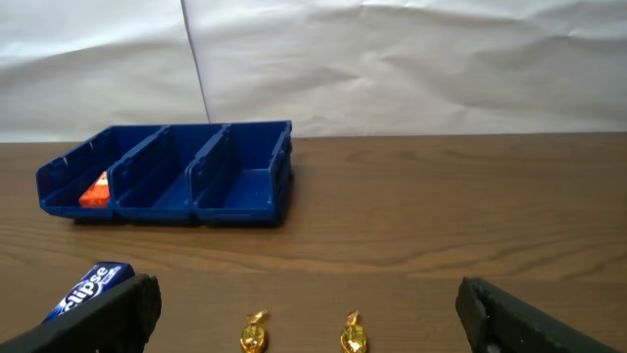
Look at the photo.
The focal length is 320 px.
Prompt: If this photo were rotated 180 degrees, which side would the blue candy pack near column 108, row 274 be on, right or left?
Response: right

Prompt: Of the gold candy near column 354, row 339 and the blue candy pack near column 108, row 274, how many sit further left in the photo than the blue candy pack near column 108, row 274: none or one?
Response: none

